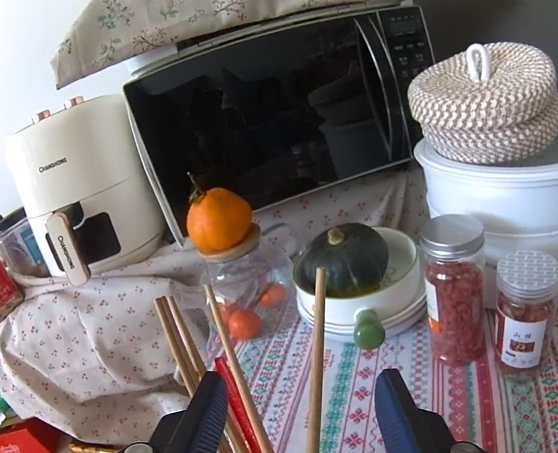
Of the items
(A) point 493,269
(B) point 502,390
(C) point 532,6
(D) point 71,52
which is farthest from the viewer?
(C) point 532,6

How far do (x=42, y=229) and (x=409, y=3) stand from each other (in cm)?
70.1

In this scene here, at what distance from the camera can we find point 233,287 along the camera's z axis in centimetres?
47.9

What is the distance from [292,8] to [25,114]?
26.46 inches

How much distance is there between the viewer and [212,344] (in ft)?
1.660

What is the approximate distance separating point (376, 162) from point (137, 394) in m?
0.631

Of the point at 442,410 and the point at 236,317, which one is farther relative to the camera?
the point at 236,317

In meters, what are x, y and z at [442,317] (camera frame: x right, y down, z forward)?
(0.153, 0.083, 0.325)

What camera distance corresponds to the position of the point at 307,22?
0.474m

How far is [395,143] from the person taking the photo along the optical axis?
1.855 feet

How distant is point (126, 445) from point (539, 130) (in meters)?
0.829

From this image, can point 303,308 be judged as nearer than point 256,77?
Yes

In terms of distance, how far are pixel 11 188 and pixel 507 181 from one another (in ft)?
3.239

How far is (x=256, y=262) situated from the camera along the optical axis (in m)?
0.480

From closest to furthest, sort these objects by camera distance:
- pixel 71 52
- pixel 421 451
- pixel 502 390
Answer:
pixel 421 451 < pixel 502 390 < pixel 71 52

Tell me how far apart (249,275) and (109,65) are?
12.85 inches

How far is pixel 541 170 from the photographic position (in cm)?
28.3

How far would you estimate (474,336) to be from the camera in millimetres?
329

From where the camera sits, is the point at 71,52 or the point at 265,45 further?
the point at 265,45

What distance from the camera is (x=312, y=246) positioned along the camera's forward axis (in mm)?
451

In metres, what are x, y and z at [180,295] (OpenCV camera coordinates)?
(-0.156, 0.106, 0.576)

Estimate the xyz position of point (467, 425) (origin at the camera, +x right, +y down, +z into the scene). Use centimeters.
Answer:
(17.0, 17.5, 27.6)

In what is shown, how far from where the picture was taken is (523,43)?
1.624 feet
